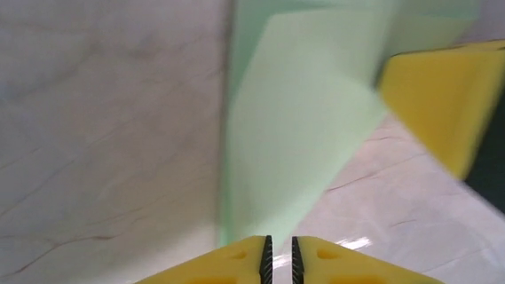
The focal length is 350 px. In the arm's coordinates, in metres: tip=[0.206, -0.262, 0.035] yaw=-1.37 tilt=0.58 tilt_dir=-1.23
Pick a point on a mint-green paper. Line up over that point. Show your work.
Mint-green paper: pixel (302, 121)
Where the gripper would land: (247, 215)
Offset right in the picture ≈ 0.020 m
Offset up in the picture ≈ 0.028 m
Picture right, in the arm's axes = (cos(yaw), sin(yaw)) = (cos(-1.37), sin(-1.37)) = (0.199, -0.980)
Picture up, in the arm's axes = (-sin(yaw), cos(yaw)) = (0.980, 0.199)
Move = offset right × picture right + offset up × picture up = 0.020 × (0.199, -0.980) + 0.028 × (0.980, 0.199) = (0.031, -0.014) m
Goal = tip + move = (0.206, -0.262) + (0.031, -0.014) = (0.237, -0.276) m
Distance to move = √(0.031² + (-0.014)²) = 0.034 m
Lined up already (within 0.02 m)? 0.034 ≥ 0.02, so no
